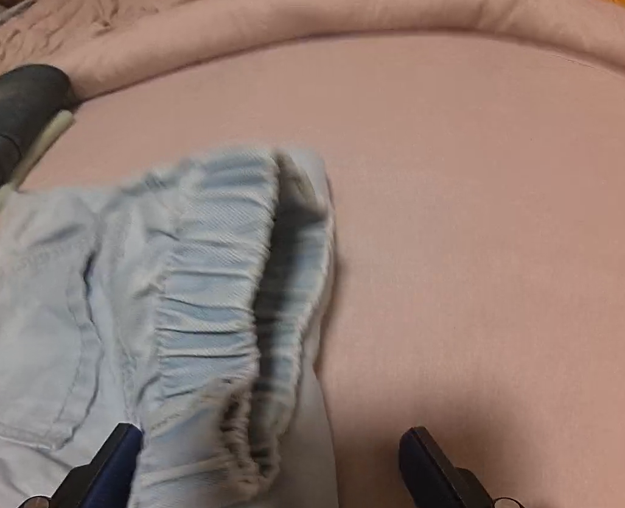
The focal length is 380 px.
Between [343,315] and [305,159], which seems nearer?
[343,315]

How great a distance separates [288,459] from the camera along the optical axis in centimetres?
10.9

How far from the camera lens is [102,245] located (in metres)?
0.168

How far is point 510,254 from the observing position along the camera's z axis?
15.8cm

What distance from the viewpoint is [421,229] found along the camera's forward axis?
0.574 ft

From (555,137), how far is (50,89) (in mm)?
564

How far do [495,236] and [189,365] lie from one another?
145 millimetres

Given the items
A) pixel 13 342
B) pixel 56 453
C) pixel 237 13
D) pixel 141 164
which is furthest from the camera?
pixel 237 13

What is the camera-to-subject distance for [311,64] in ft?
1.109

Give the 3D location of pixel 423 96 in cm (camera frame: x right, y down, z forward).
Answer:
(8.5, -12.2, 26.2)

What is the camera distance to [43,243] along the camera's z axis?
17.8 centimetres

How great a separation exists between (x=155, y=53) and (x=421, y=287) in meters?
0.448

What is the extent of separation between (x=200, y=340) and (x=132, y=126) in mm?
317

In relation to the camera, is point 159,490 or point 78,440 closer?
point 159,490

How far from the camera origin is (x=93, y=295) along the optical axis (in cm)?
15.8

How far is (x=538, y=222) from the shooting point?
167 millimetres

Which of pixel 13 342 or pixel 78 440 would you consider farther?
pixel 13 342

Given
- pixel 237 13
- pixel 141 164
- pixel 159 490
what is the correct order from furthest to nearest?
pixel 237 13 → pixel 141 164 → pixel 159 490

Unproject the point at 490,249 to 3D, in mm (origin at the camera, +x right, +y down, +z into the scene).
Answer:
(82, -5, 162)

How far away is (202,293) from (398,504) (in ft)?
0.308

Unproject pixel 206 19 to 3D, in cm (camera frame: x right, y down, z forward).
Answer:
(-11.8, -29.7, 39.0)

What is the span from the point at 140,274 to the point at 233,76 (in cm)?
29.0

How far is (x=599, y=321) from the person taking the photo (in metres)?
0.128
